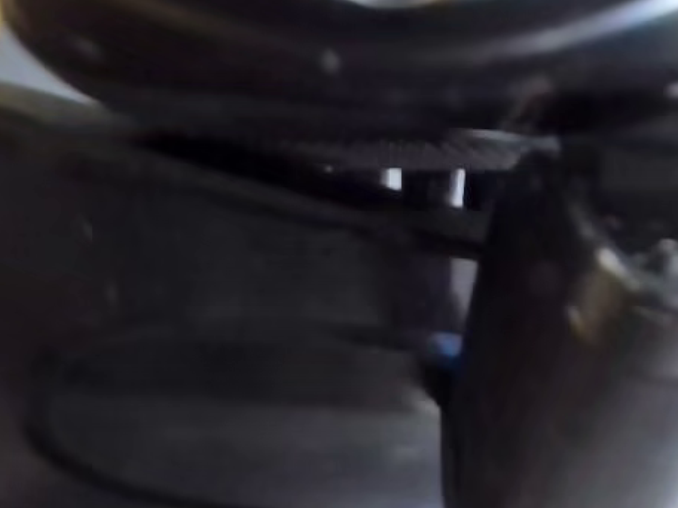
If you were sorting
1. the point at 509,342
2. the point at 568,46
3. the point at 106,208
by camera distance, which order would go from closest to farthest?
the point at 568,46 → the point at 509,342 → the point at 106,208

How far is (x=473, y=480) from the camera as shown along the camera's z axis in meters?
0.079

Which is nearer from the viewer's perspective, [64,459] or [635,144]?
[635,144]

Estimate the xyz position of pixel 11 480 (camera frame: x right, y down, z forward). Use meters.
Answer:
(-0.069, 0.048, 0.104)

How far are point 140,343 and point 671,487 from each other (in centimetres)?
9.7

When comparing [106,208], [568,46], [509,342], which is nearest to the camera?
[568,46]

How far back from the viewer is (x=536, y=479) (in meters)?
0.068

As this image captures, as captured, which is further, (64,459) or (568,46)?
(64,459)

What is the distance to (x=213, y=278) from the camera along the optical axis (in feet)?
0.298

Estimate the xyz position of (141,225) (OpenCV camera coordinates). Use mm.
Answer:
(-37, -5, 90)

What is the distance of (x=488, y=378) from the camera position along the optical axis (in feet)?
0.233

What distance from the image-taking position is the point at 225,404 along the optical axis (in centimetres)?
9.9

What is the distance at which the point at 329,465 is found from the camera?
105 millimetres

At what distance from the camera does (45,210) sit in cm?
9.1

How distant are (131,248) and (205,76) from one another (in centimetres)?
4.8

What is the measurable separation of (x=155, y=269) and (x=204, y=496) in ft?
0.192

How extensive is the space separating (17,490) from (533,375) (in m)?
0.110

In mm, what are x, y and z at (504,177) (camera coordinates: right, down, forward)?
(30, -14, 76)

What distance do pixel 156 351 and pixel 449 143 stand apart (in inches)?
2.82

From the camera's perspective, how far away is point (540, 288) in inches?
2.34

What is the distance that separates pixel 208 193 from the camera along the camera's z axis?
0.286 ft

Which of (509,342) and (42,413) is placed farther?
(42,413)
